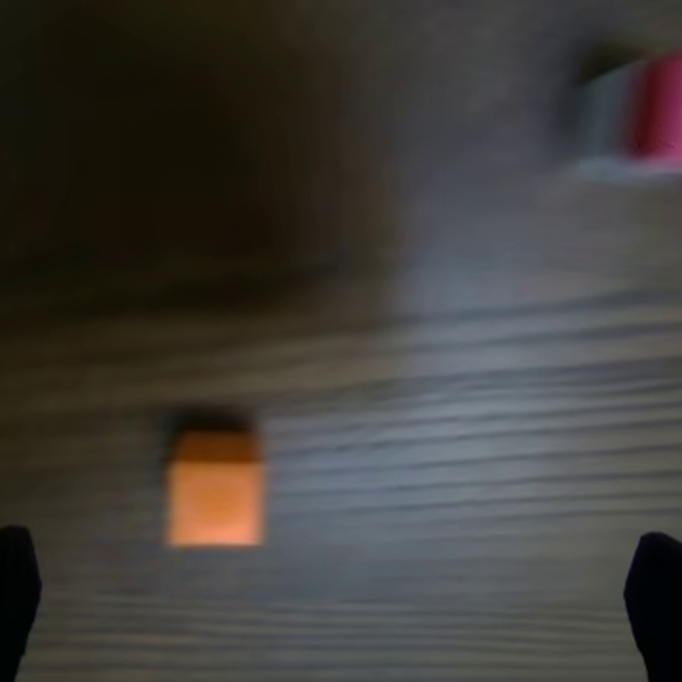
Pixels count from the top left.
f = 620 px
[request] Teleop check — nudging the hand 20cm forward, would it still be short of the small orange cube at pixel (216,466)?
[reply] nope
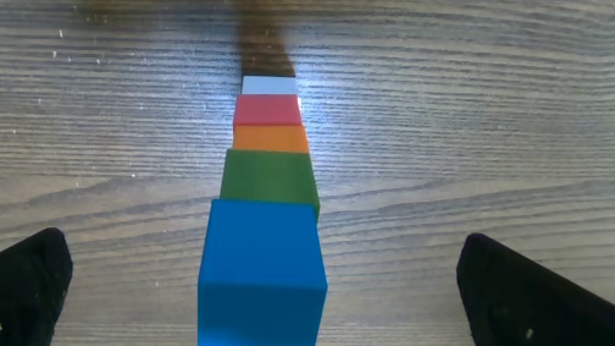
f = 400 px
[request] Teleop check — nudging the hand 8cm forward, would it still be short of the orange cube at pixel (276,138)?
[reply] nope
